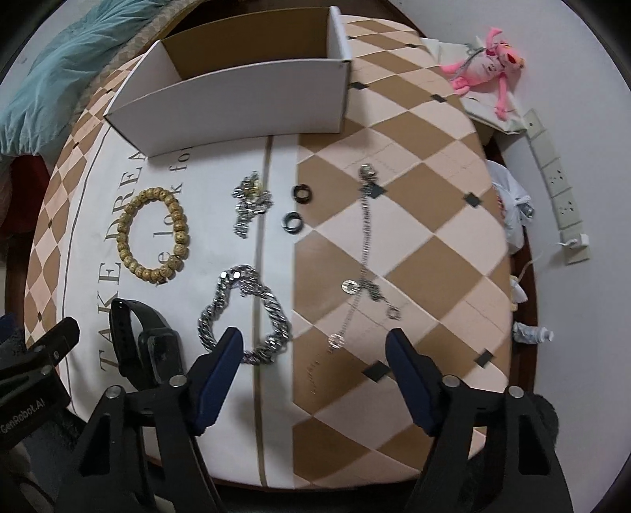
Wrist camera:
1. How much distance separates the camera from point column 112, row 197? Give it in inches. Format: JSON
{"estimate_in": 6.6}
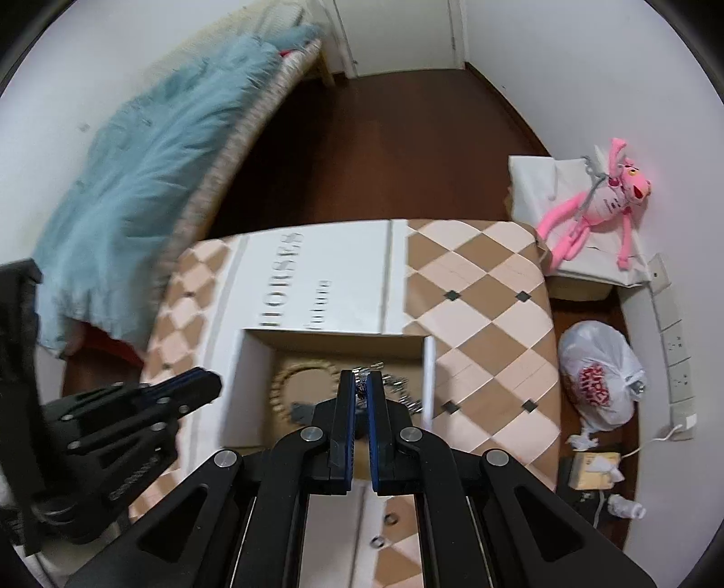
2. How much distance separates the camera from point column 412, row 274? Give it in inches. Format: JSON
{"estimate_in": 12.6}
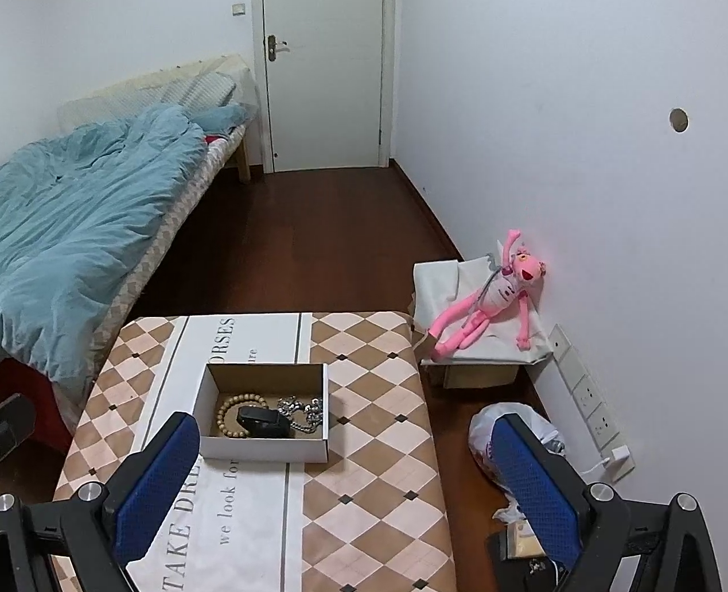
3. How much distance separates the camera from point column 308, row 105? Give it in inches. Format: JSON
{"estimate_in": 87.6}
